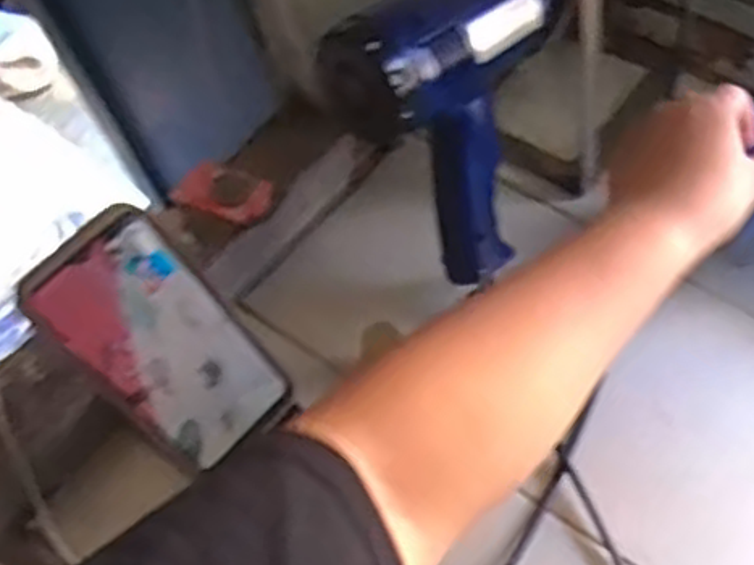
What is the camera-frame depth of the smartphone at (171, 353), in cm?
49.1
